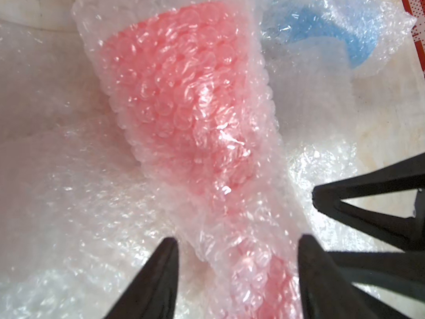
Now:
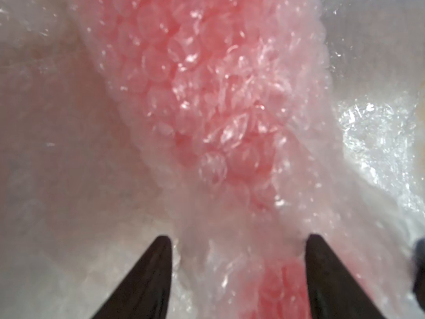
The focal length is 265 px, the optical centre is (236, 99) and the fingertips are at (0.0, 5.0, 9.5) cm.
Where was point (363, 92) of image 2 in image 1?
[310, 142]
